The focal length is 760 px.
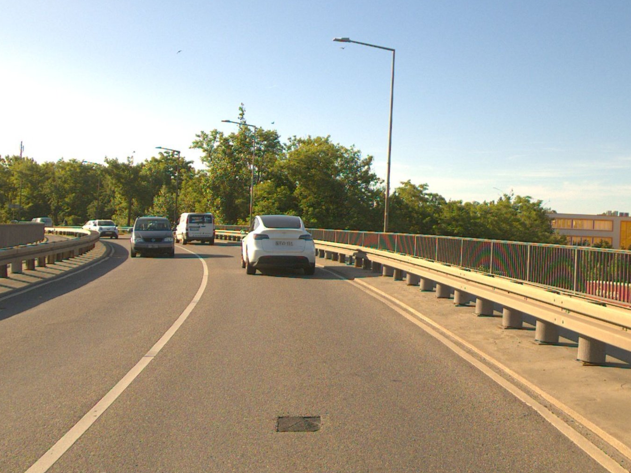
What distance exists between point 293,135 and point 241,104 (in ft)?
19.9

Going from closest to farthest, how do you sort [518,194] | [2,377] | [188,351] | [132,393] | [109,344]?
[132,393], [2,377], [188,351], [109,344], [518,194]

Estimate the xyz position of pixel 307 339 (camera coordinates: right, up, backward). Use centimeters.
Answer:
(-10, -126, -976)

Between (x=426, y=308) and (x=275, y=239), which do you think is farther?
(x=275, y=239)

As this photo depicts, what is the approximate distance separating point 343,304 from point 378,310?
1.05 metres

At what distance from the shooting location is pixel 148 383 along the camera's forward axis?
23.6ft

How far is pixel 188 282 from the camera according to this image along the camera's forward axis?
60.5ft

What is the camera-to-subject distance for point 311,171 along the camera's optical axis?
6037 centimetres

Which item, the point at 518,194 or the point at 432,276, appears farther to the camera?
the point at 518,194

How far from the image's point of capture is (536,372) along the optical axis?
7.30 meters

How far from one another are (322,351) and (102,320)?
4407 millimetres

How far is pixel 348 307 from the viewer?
13546 mm

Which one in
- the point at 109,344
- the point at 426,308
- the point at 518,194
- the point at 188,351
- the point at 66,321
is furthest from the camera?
the point at 518,194

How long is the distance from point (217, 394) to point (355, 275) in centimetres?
1308

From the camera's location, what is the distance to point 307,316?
470 inches

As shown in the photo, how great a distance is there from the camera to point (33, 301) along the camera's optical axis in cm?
1453

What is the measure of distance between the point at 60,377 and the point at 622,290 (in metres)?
9.43

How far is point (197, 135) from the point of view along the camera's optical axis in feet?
236

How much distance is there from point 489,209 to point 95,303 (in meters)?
55.2

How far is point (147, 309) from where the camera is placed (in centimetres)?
1298

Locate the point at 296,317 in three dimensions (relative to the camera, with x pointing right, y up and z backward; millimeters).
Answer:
(-291, -1210, -11972)

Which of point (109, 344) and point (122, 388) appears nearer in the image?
point (122, 388)

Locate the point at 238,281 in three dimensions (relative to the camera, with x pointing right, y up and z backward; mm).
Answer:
(-1897, -1056, -18840)
